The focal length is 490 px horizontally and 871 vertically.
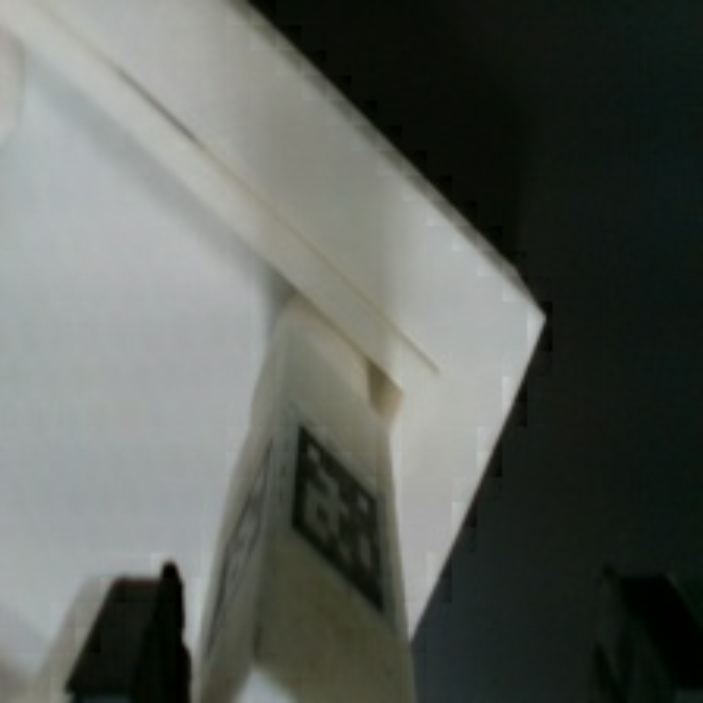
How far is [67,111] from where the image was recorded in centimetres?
14.6

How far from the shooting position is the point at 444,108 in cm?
14.7

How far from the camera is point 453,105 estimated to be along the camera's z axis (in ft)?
0.481

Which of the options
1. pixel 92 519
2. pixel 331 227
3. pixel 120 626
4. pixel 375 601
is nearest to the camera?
pixel 120 626

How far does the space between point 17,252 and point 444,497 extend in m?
0.137

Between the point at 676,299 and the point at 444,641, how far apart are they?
0.102 m

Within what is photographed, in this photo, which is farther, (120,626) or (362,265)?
(362,265)

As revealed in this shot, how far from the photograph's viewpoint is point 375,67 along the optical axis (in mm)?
144

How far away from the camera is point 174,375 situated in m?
0.162

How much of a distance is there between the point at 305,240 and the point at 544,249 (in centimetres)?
7.7

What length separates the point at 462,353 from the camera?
132mm

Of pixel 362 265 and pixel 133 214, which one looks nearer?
pixel 362 265

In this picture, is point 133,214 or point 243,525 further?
point 133,214

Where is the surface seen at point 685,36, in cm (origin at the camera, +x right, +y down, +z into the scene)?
(9.5, -5.0, 14.3)

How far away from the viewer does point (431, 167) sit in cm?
15.0

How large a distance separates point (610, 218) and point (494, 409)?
5.4 centimetres

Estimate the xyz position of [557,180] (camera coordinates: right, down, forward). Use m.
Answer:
(0.061, -0.028, 0.151)

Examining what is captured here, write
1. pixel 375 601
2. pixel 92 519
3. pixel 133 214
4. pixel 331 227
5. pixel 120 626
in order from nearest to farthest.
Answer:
pixel 120 626 < pixel 375 601 < pixel 331 227 < pixel 133 214 < pixel 92 519

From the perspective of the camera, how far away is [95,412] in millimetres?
164

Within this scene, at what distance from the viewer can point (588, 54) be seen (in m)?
0.144

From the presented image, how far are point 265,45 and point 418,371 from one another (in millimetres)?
60

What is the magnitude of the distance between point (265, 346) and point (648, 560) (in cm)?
14.1

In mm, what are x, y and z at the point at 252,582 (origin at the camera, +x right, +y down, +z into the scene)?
(-18, 23, 85)
